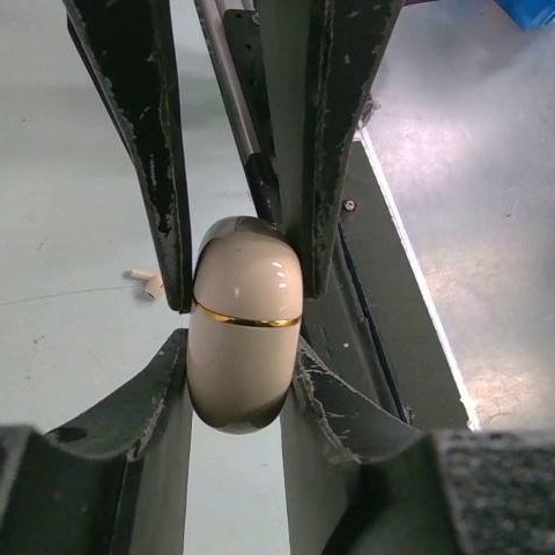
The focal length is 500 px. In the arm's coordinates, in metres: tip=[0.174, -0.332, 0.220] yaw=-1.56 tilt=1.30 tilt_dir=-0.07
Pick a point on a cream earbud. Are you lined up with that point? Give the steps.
Cream earbud: pixel (244, 320)
Spot straight below the gripper: (241, 341)
Error right in the picture ≈ -0.013 m
Error up in the picture ≈ -0.013 m (measured parallel to the ground, though from here the point appears above the landing spot)
Picture right, in the arm's axes = (cos(yaw), sin(yaw)) = (cos(-1.56), sin(-1.56)) = (0.011, -1.000)
Picture up, in the arm's axes = (-sin(yaw), cos(yaw)) = (1.000, 0.011)
Move = error right × picture right + error up × picture up = -0.013 × (0.011, -1.000) + (-0.013) × (1.000, 0.011) = (-0.013, 0.013) m
Target = tip + move = (0.174, -0.332) + (-0.013, 0.013) = (0.161, -0.319) m
Distance to move = √((-0.013)² + 0.013²) = 0.018 m
Lined up (within 0.02 m)? 0.018 < 0.02, so yes
